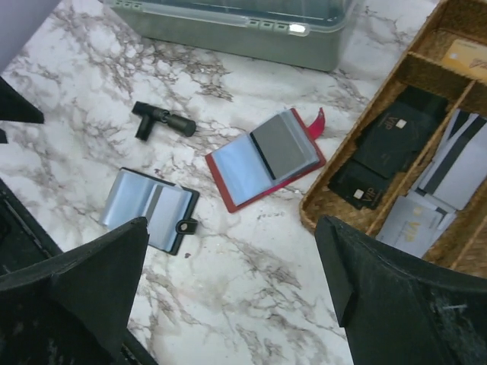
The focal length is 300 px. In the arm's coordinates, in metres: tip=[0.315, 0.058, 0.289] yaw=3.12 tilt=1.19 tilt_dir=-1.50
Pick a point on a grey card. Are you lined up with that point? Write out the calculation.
Grey card: pixel (262, 156)
Where the gripper would land if lowered straight down: (293, 258)
Gap right in the picture ~ -0.033 m
Gap up in the picture ~ 0.146 m
Picture right, in the arm's axes = (cos(yaw), sin(yaw)) = (cos(3.12), sin(3.12)) = (-1.000, 0.022)
Picture up, in the arm's axes = (-sin(yaw), cos(yaw)) = (-0.022, -1.000)
Move = gap right * picture right + gap up * picture up = -0.033 * (-1.000, 0.022) + 0.146 * (-0.022, -1.000) = (0.030, -0.147) m
Target = tip + move = (0.315, 0.058) + (0.030, -0.147) = (0.345, -0.089) m
Length of the move = sqrt(0.030**2 + (-0.147)**2) = 0.150 m
Lined up (within 0.02 m)? 0.150 >= 0.02, so no
